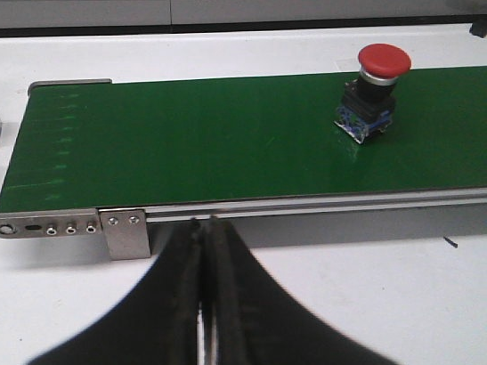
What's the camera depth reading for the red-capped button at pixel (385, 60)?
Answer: 33 centimetres
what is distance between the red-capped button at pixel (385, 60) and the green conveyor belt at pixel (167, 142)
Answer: 18 centimetres
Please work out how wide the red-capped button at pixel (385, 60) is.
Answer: 4 centimetres
